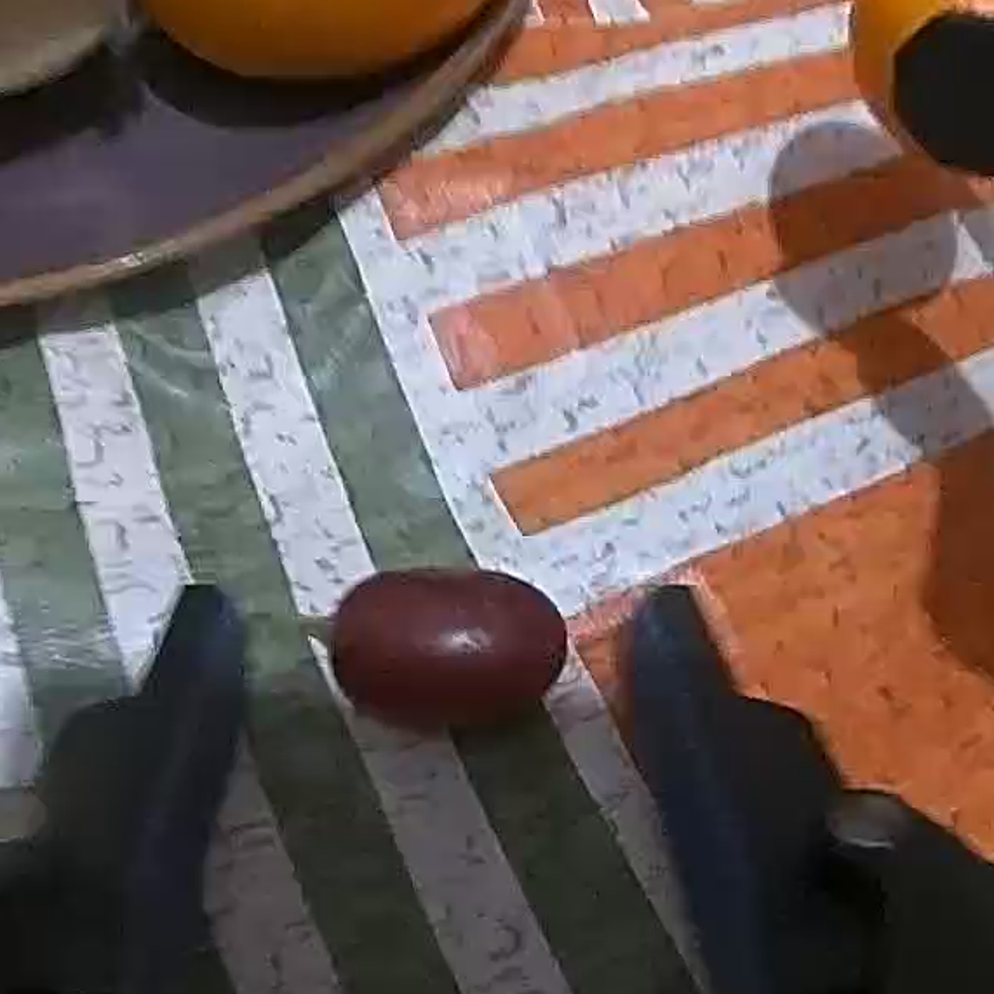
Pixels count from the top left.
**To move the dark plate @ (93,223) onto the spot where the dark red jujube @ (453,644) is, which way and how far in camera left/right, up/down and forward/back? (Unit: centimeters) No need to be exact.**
5cm to the right, 5cm down, 3cm back.

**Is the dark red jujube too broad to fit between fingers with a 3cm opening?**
No.

